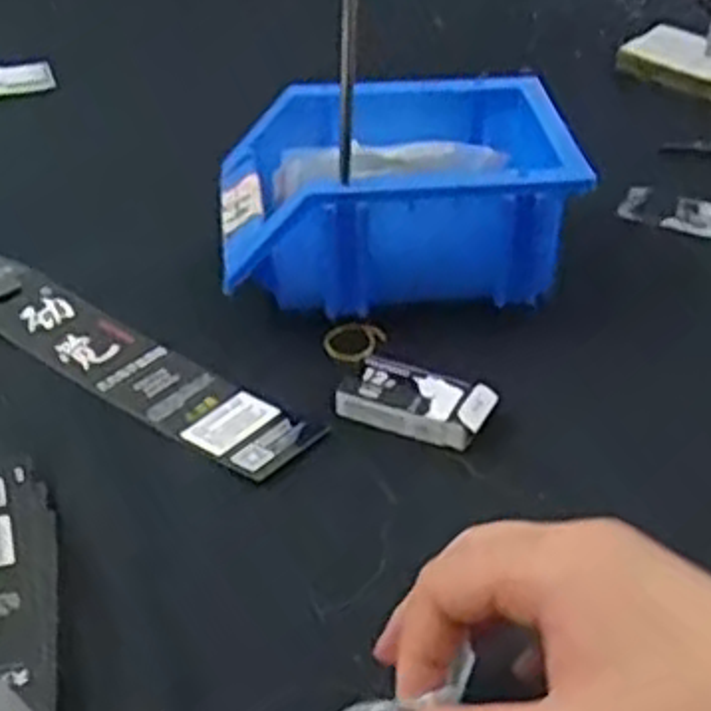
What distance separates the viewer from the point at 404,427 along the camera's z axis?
0.50 metres

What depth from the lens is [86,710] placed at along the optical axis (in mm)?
387

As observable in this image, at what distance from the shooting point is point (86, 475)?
0.48 m

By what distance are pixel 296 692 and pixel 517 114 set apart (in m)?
0.36

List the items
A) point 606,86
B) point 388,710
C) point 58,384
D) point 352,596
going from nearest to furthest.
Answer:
point 388,710, point 352,596, point 58,384, point 606,86

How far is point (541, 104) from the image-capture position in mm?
607

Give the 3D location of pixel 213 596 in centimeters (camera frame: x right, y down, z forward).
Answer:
(-5.5, 9.3, 42.8)

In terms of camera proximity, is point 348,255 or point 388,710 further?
point 348,255

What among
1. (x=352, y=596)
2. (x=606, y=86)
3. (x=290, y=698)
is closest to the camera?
(x=290, y=698)

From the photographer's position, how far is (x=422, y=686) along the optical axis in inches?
12.95

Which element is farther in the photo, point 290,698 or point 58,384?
point 58,384

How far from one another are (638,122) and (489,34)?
203 millimetres

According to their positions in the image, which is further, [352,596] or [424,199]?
[424,199]

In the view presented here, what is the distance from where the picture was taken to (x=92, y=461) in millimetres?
483

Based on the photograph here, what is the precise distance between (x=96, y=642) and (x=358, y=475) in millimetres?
133

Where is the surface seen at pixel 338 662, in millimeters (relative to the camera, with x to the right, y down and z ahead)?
(-6, 113, 403)

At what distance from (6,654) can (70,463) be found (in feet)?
0.37

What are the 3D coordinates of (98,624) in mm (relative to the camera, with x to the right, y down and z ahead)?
(-96, 101, 417)

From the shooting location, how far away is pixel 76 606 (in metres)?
0.42

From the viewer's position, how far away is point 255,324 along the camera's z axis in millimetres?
564

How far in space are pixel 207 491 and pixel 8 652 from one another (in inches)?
4.48

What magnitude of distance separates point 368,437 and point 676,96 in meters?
0.44

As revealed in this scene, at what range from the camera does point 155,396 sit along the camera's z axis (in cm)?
52.7
